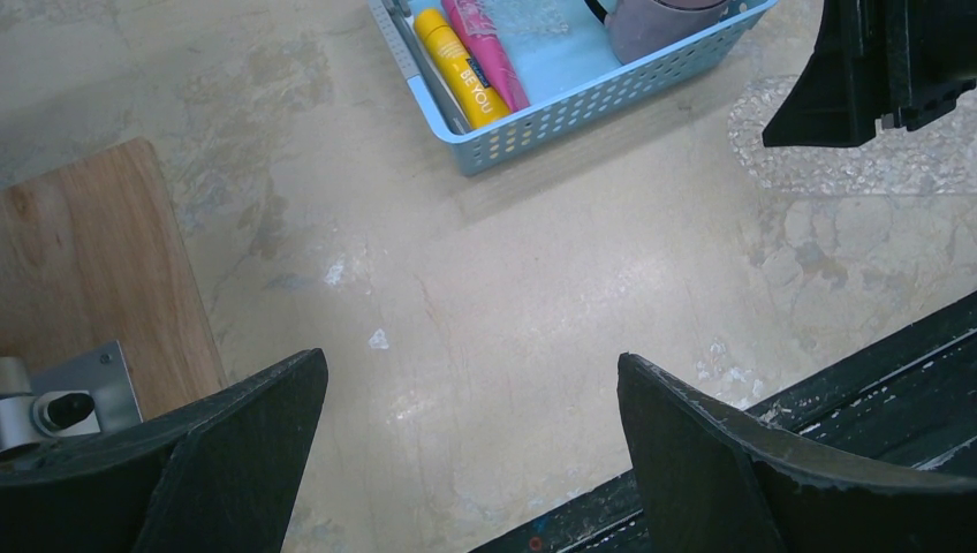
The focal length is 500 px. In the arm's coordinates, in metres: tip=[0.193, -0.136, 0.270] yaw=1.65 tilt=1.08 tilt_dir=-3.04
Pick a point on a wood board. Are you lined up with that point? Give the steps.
Wood board: at (96, 277)
Spot straight below the gripper: (493, 386)
Error right in the picture ≈ -0.336 m
Error up in the picture ≈ 0.085 m
Picture right, in the arm's axes = (cos(yaw), sin(yaw)) = (cos(1.65), sin(1.65)) = (-0.079, 0.997)
Picture up, in the arm's axes = (-sin(yaw), cos(yaw)) = (-0.997, -0.079)
Move = error right × picture right + error up × picture up = -0.336 × (-0.079, 0.997) + 0.085 × (-0.997, -0.079) = (-0.058, -0.342) m
Target = tip + move = (0.193, -0.136) + (-0.058, -0.342) = (0.135, -0.478) m
Distance to move = √((-0.058)² + (-0.342)²) = 0.347 m
Lined up (within 0.02 m)? 0.347 ≥ 0.02, so no
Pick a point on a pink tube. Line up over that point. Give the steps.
Pink tube: at (486, 51)
Spot straight below the gripper: (493, 386)
Error right in the picture ≈ -0.008 m
Error up in the picture ≈ 0.283 m
Picture right, in the arm's axes = (cos(yaw), sin(yaw)) = (cos(1.65), sin(1.65)) = (-0.079, 0.997)
Picture up, in the arm's axes = (-sin(yaw), cos(yaw)) = (-0.997, -0.079)
Move = error right × picture right + error up × picture up = -0.008 × (-0.079, 0.997) + 0.283 × (-0.997, -0.079) = (-0.282, -0.030) m
Target = tip + move = (0.193, -0.136) + (-0.282, -0.030) = (-0.089, -0.166) m
Distance to move = √((-0.282)² + (-0.030)²) = 0.284 m
Lined up to begin with (within 0.02 m)? 0.284 ≥ 0.02, so no
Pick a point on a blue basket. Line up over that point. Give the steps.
Blue basket: at (554, 77)
Spot straight below the gripper: (493, 386)
Error right in the picture ≈ 0.054 m
Error up in the picture ≈ 0.279 m
Picture right, in the arm's axes = (cos(yaw), sin(yaw)) = (cos(1.65), sin(1.65)) = (-0.079, 0.997)
Picture up, in the arm's axes = (-sin(yaw), cos(yaw)) = (-0.997, -0.079)
Move = error right × picture right + error up × picture up = 0.054 × (-0.079, 0.997) + 0.279 × (-0.997, -0.079) = (-0.282, 0.032) m
Target = tip + move = (0.193, -0.136) + (-0.282, 0.032) = (-0.089, -0.104) m
Distance to move = √((-0.282)² + 0.032²) = 0.284 m
Lined up to begin with (within 0.02 m)? 0.284 ≥ 0.02, so no
